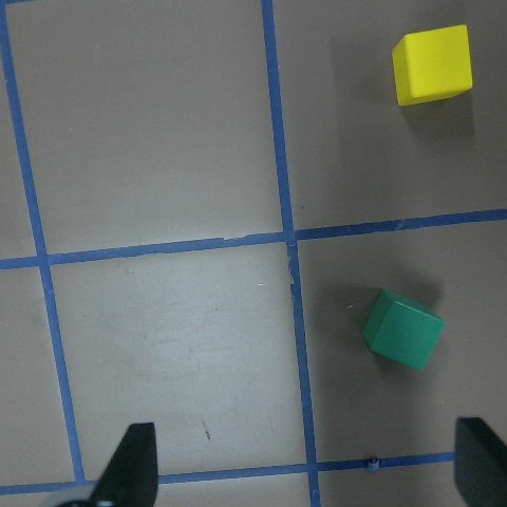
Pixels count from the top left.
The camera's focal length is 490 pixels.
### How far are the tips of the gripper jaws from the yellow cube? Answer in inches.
13.1

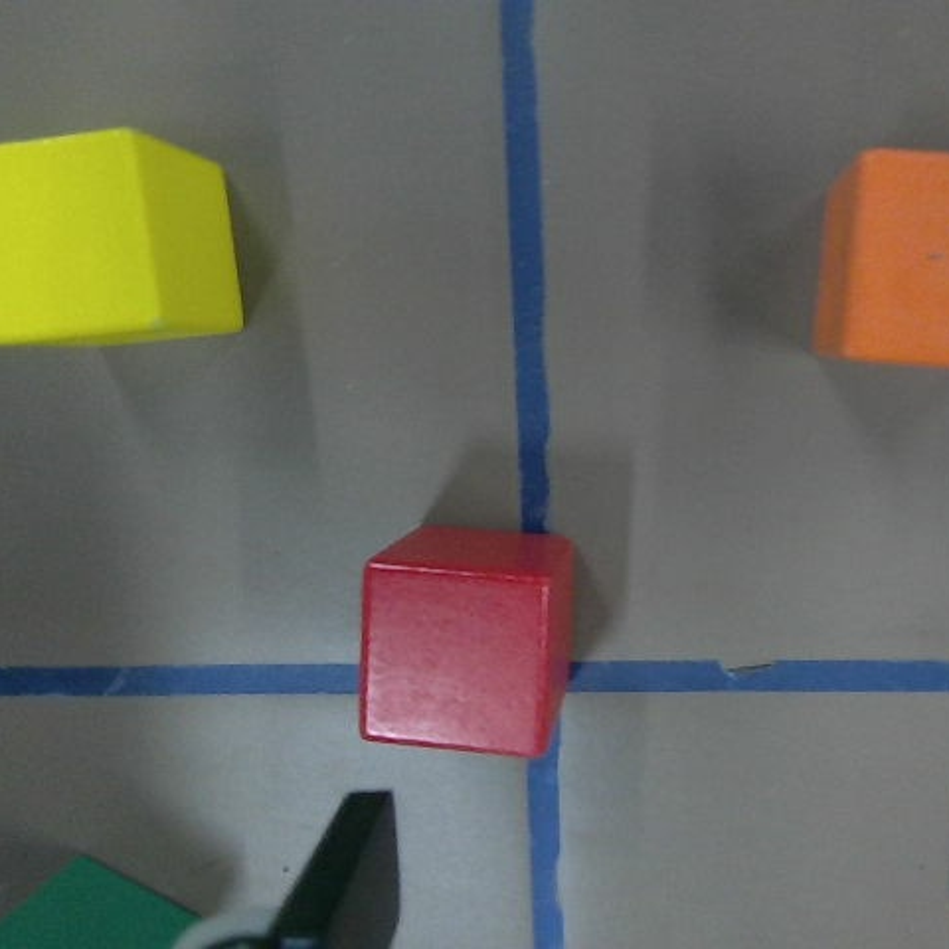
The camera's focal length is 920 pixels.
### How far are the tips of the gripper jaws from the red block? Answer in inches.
3.5

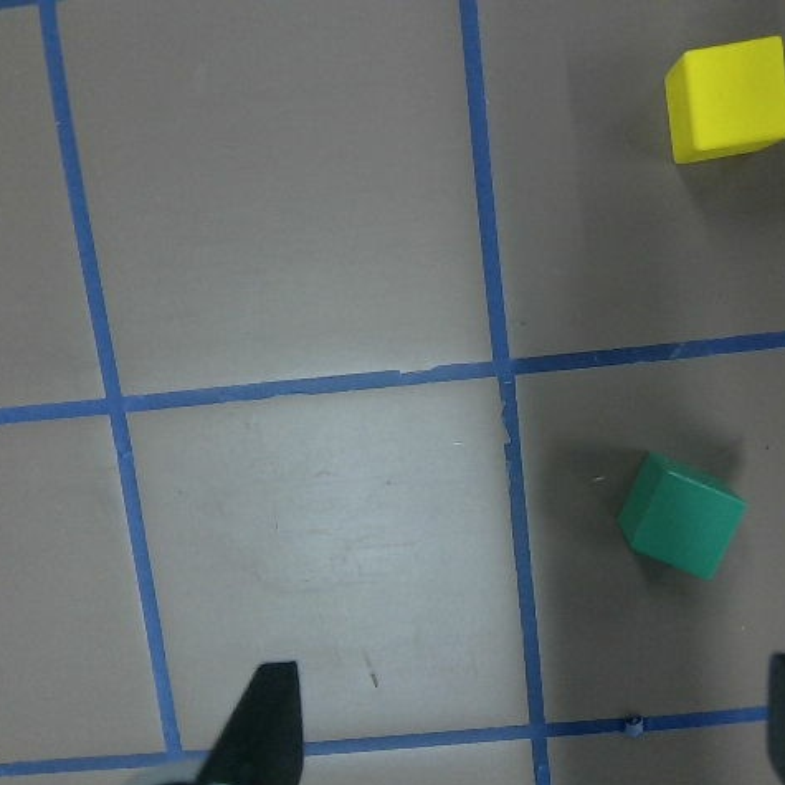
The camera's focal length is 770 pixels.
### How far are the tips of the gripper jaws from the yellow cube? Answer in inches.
13.1

